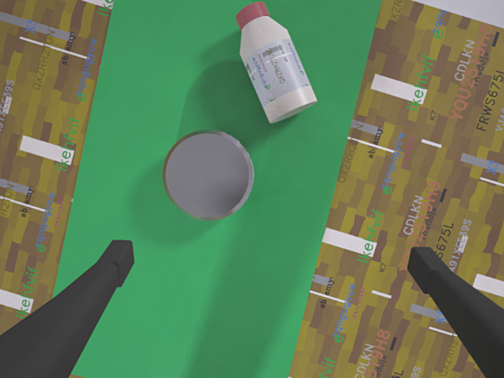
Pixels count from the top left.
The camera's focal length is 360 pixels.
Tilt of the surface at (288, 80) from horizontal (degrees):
9
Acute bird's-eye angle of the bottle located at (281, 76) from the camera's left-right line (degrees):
66
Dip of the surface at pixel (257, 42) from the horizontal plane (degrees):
19
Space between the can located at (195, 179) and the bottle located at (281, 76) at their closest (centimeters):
3.3
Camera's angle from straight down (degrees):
3
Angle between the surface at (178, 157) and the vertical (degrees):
90
